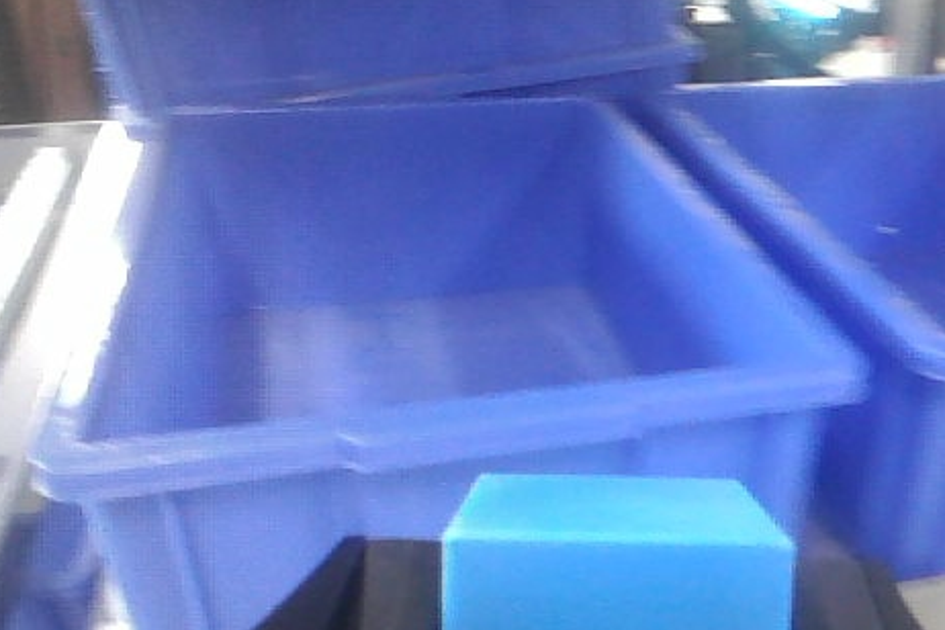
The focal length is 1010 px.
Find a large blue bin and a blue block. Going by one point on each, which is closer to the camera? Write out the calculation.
Large blue bin: pixel (193, 31), depth ≈ 77.0 cm
Blue block: pixel (616, 614), depth ≈ 10.2 cm
Compare the depths: 10.2 < 77.0
Closer to the camera: blue block
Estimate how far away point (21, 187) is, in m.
1.090
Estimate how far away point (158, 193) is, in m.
0.648
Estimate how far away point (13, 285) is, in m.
0.930
